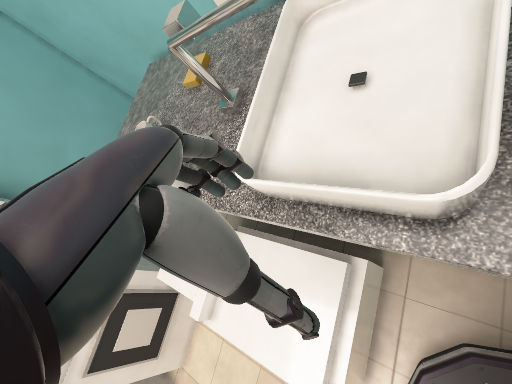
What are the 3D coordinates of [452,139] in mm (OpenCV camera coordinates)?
(281, -75, 334)

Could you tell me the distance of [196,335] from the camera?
1.61 meters

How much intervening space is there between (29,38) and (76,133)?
1.740 ft

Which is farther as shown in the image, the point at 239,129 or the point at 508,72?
the point at 239,129

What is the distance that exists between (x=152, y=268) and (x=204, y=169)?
1408 millimetres

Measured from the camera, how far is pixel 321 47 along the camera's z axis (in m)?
0.54

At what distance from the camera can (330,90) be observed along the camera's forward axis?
0.48 m

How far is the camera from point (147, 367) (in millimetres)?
1385

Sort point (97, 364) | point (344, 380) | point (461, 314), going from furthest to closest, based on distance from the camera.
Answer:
1. point (97, 364)
2. point (461, 314)
3. point (344, 380)

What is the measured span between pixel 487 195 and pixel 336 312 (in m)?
0.62

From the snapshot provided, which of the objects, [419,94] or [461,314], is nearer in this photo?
[419,94]

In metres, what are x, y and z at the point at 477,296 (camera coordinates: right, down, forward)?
(0.864, 0.408, 0.912)

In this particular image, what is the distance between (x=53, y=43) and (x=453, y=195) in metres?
1.98

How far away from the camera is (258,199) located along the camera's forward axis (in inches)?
20.37

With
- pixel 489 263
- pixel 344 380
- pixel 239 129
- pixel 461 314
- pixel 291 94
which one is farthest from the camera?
pixel 461 314

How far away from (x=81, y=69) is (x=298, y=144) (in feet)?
5.63

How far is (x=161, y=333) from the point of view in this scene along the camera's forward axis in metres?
1.42

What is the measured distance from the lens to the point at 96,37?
1.20 m

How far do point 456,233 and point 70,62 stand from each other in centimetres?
201.1

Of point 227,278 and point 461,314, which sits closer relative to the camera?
point 227,278

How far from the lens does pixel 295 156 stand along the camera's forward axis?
0.48 meters

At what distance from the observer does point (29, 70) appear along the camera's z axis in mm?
1316

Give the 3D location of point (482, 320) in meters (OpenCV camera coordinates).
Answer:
(0.857, 0.486, 0.885)
